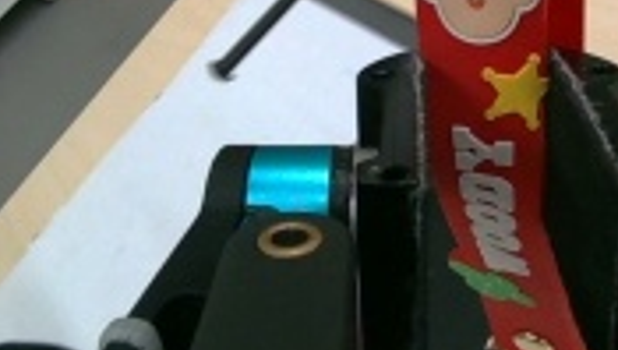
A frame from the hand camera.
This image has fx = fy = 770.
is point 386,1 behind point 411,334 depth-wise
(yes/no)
Yes.
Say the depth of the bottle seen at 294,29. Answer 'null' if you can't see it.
null
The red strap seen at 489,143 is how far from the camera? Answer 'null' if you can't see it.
About 12.0 cm.
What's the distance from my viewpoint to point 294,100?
About 48.5 cm.
